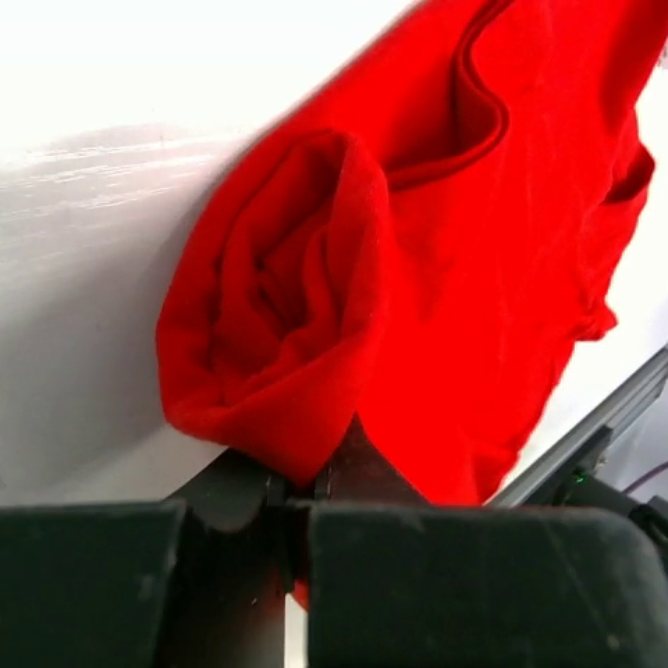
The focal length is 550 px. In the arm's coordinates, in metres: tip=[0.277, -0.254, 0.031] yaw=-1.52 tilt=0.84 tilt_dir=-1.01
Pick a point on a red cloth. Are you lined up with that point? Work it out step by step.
Red cloth: at (418, 285)
Where the gripper would land if lowered straight down: (262, 370)
Error right in the picture ≈ 0.052 m
Error up in the picture ≈ 0.016 m
Picture right, in the arm's axes = (cos(yaw), sin(yaw)) = (cos(-1.52), sin(-1.52)) = (0.051, -0.999)
Picture up, in the arm's axes = (-sin(yaw), cos(yaw)) = (0.999, 0.051)
Move = error right * picture right + error up * picture up = 0.052 * (0.051, -0.999) + 0.016 * (0.999, 0.051) = (0.019, -0.051) m
Goal = tip + move = (0.277, -0.254) + (0.019, -0.051) = (0.296, -0.305) m
Distance to move = sqrt(0.019^2 + (-0.051)^2) = 0.054 m
Lined up (within 0.02 m)? 0.054 >= 0.02, so no
